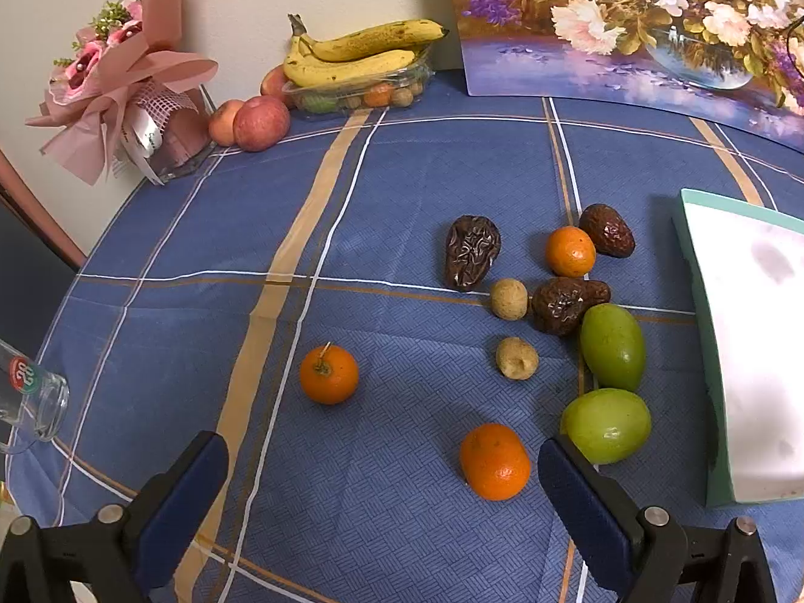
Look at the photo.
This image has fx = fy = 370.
Q: Imagine walking toward the camera from a point far beyond both objects along its line of sight. Which would you reach first, the pink bouquet at x=125, y=73 or the green fruit at x=608, y=422?
A: the pink bouquet
Q: Would the green fruit at x=608, y=422 be cut away before the middle if you cropped the photo bit by bit from its right side?
A: yes
Q: Should I tell a person facing the camera to turn to their left from the pink bouquet at x=125, y=73 to find the dark wrinkled fruit at x=473, y=244?
A: yes
Q: Which is horizontally closer to the right edge of the image, the dark wrinkled fruit at x=473, y=244 or the green fruit at x=608, y=422?
A: the green fruit
Q: To make 'the green fruit at x=608, y=422 is ___ the camera than the dark wrinkled fruit at x=473, y=244' false, which would you put in the blank, farther from or closer to?
A: farther from
